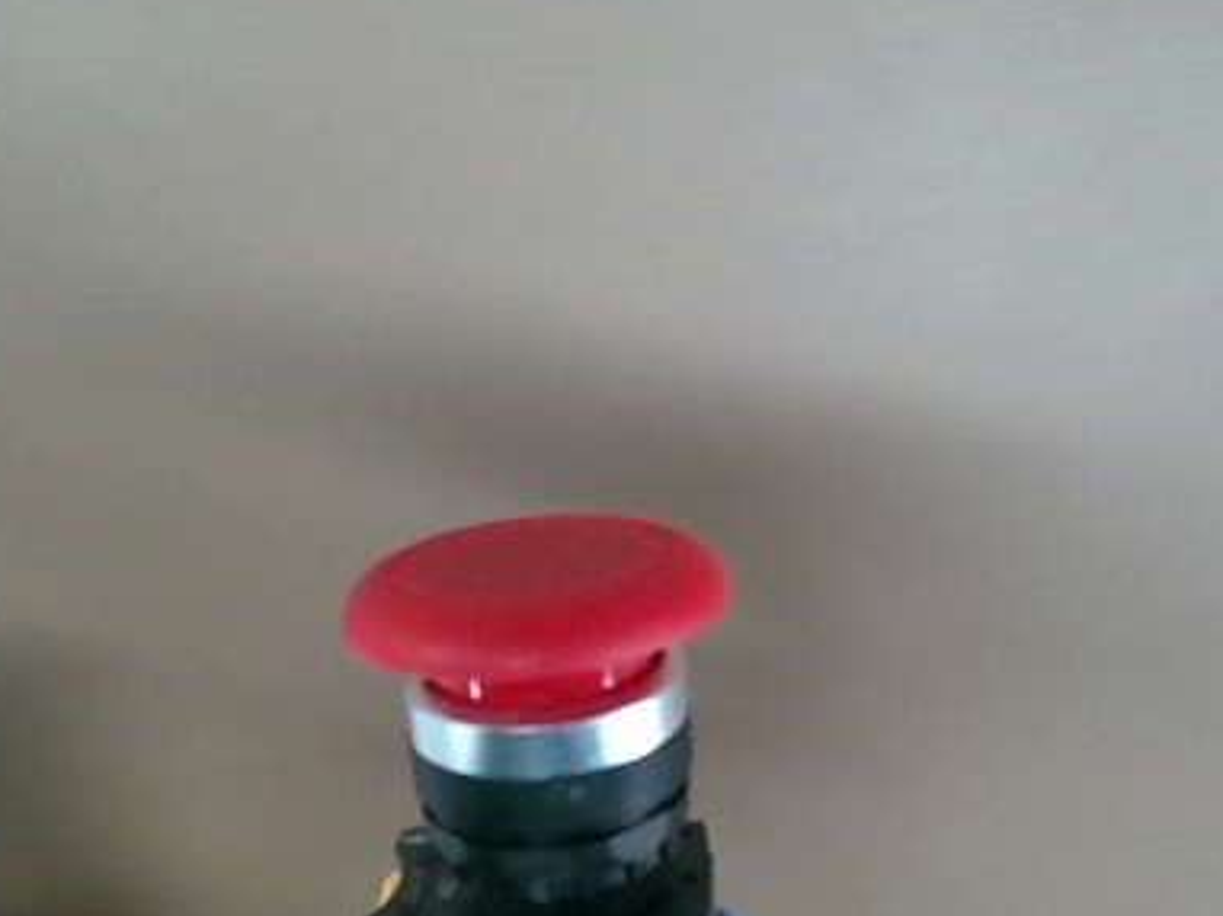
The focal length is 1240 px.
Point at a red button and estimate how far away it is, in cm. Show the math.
Position in the image: (539, 597)
Opposite edges: (344, 614), (718, 614)
Size in the image = 718 − 344 = 374 px
Actual size ≈ 4.0 cm
Depth = focal length × actual size / size in the image = 1240 × 4.0 / 374 = 13.3 cm
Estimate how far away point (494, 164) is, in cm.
34.6
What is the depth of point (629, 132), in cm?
33.9
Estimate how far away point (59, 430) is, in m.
0.382
